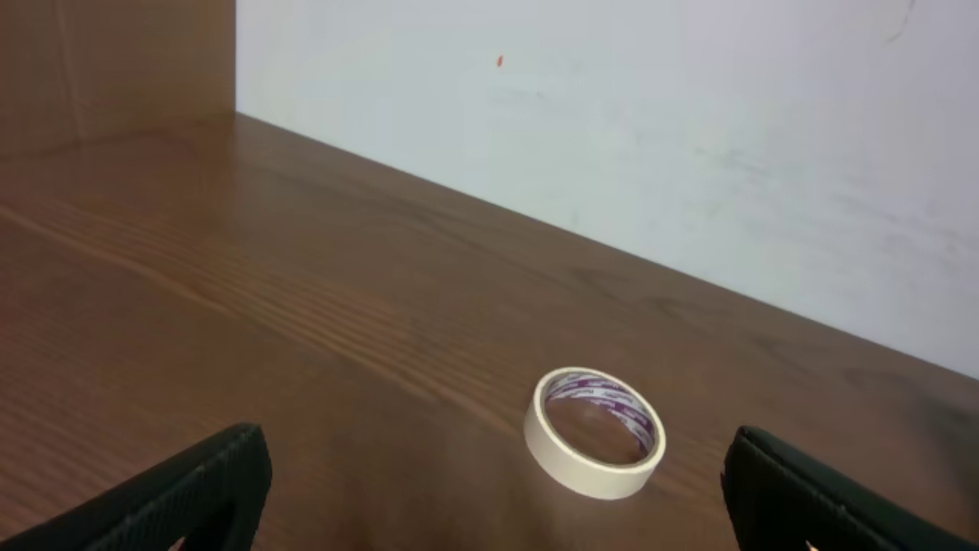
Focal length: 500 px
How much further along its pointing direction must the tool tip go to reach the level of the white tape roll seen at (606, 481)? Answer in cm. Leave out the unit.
14.0

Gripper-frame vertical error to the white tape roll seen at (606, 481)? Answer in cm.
16.7 down

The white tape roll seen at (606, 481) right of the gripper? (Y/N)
Y.

